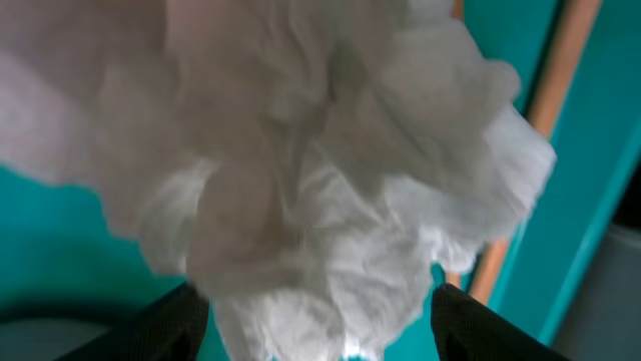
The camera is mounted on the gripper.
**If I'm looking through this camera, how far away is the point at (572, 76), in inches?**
3.7 inches, roughly.

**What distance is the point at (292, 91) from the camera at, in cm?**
8.3 centimetres.

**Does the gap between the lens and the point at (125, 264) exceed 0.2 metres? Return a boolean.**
false

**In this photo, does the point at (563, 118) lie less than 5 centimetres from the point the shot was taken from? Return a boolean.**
false

